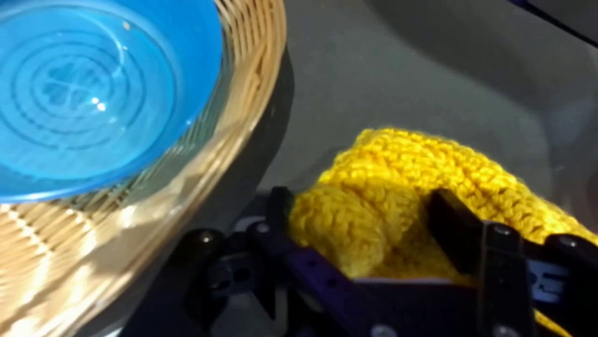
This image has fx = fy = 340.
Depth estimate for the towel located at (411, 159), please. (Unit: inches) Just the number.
6.3
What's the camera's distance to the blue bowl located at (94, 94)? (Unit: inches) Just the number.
6.1
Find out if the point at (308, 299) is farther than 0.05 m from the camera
Yep
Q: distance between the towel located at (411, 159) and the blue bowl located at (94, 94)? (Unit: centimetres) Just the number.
14.7
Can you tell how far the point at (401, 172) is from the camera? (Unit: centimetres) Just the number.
15.9
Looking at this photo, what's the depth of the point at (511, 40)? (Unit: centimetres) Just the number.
24.0
